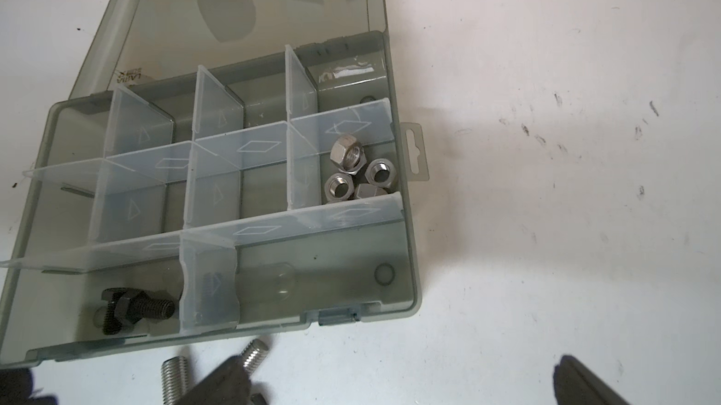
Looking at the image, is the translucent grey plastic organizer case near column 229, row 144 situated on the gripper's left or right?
left

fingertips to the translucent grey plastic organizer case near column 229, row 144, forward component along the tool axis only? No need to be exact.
16 centimeters

